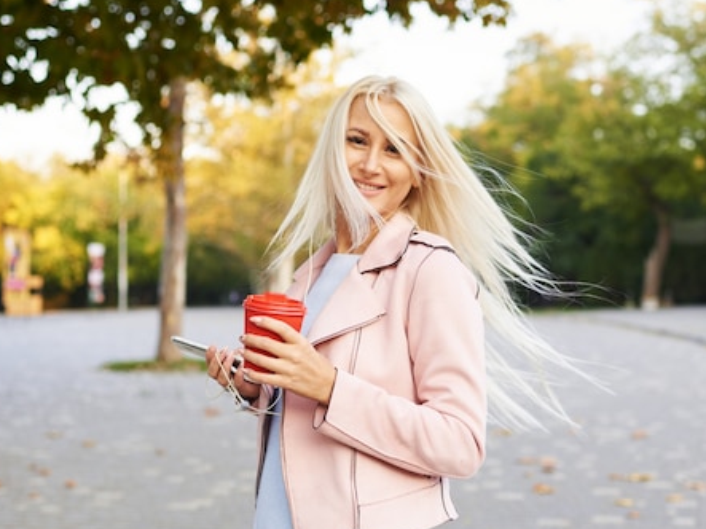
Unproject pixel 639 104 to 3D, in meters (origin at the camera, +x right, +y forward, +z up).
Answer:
(11.15, 44.19, 6.23)

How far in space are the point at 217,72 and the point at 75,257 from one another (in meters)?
53.2

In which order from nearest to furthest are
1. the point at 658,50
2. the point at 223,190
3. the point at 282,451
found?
the point at 282,451
the point at 223,190
the point at 658,50

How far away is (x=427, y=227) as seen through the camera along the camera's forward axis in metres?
2.47

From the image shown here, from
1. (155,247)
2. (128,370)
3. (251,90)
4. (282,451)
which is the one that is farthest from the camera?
(155,247)

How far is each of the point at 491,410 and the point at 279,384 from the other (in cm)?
111

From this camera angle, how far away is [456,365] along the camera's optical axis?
2058 mm

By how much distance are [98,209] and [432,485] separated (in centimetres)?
6269

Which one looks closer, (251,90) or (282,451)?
(282,451)

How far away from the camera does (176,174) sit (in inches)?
586

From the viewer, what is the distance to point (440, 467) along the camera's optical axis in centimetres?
207

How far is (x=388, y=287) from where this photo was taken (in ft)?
7.08

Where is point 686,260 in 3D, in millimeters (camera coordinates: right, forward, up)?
(15228, 51876, 183)

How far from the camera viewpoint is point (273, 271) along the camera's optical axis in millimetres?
2891

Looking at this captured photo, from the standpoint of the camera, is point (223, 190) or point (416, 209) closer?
point (416, 209)

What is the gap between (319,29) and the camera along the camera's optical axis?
9.75 m

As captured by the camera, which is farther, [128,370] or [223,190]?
[223,190]

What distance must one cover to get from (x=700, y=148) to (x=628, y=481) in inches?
1496

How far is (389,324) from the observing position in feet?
6.99

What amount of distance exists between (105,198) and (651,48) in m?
31.5

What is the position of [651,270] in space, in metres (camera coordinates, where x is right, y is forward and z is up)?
(12.61, 48.07, -0.24)

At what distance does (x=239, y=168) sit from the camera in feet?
83.4

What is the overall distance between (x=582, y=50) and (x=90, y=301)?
3075 centimetres
